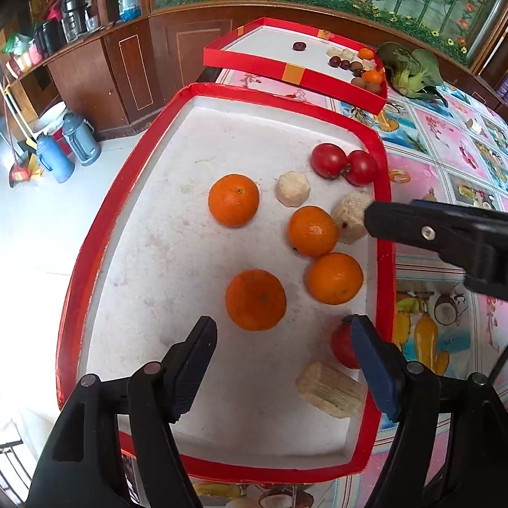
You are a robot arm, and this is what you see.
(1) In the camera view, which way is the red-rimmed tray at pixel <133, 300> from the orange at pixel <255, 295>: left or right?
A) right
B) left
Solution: B
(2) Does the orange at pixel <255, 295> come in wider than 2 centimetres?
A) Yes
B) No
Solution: A
